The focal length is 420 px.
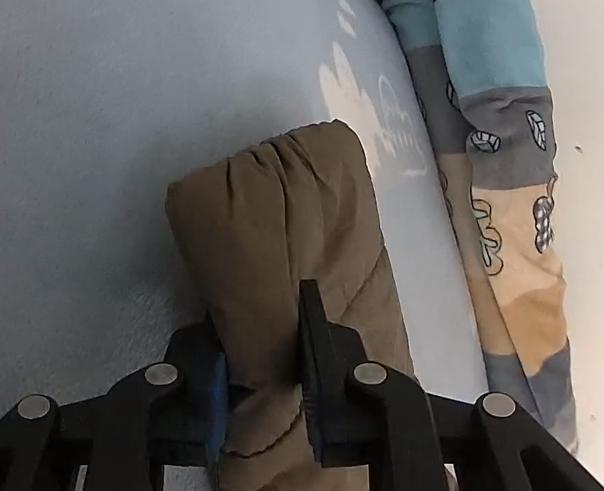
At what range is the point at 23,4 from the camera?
9.1 centimetres

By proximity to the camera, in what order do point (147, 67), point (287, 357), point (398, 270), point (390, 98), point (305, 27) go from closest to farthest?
point (287, 357)
point (147, 67)
point (305, 27)
point (398, 270)
point (390, 98)

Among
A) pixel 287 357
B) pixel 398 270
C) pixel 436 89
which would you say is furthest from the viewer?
pixel 436 89

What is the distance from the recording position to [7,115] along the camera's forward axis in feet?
0.284

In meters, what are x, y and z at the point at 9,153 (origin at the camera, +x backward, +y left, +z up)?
(-0.087, 0.074, 0.021)

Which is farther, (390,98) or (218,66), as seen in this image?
(390,98)

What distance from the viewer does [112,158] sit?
0.115 meters

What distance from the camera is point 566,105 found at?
0.800m

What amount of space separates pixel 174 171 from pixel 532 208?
460mm

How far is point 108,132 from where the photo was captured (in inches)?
4.54

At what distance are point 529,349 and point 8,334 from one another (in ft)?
1.944

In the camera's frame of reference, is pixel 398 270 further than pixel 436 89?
No

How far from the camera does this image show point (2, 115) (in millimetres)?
85

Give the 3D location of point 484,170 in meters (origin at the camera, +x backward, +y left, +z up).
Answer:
(-0.448, -0.211, 0.080)

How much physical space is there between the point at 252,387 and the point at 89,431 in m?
0.048

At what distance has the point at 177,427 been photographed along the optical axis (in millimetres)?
68

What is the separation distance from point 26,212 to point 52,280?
0.018 metres

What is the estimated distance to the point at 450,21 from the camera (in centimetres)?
41.8

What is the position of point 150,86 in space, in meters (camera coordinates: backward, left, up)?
(-0.134, 0.053, 0.055)

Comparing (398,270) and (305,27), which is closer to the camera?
(305,27)

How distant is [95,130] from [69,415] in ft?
0.274

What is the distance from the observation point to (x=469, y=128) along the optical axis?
0.451m
